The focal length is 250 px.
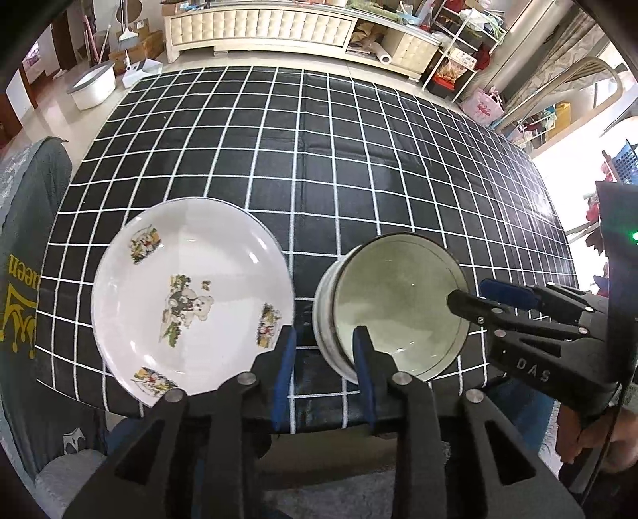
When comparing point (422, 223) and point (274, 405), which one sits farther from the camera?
point (422, 223)

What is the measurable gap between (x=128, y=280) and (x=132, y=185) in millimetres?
141

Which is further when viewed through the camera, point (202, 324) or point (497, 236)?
point (497, 236)

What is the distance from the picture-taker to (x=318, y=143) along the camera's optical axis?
30.5 centimetres

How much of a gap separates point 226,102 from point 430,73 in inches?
67.69

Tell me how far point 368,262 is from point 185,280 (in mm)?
154

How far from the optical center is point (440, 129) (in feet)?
1.32

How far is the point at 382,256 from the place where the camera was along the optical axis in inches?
6.64

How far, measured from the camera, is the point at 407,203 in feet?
1.00

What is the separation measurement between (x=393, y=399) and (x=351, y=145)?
1.088ft

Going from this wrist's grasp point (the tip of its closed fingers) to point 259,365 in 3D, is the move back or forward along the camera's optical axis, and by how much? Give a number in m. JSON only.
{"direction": "back", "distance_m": 0.044}

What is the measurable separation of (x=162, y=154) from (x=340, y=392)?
355mm

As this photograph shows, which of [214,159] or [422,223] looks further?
[422,223]

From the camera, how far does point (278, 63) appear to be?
1.04 m

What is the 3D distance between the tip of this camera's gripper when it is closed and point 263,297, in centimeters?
8.2

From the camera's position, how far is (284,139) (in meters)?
0.29

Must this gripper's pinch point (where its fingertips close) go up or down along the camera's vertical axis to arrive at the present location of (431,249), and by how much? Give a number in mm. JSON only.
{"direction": "up", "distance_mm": 48}

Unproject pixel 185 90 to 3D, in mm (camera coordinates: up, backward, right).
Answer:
(309, -293, -240)

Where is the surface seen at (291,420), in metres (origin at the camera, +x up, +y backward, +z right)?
(-0.141, -0.192, -0.029)

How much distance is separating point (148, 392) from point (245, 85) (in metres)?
0.45

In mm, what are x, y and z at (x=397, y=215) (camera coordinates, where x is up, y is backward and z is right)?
(65, -295, 95)

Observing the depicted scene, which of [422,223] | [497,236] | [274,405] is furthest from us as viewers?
[497,236]

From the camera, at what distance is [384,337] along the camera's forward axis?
0.582 feet

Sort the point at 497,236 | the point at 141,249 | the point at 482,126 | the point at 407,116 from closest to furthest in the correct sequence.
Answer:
the point at 141,249
the point at 497,236
the point at 407,116
the point at 482,126

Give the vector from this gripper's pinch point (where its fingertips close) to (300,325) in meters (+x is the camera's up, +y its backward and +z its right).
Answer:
(-0.020, -0.094, -0.020)

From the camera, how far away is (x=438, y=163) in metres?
0.36

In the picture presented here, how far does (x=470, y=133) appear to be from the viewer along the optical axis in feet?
1.45
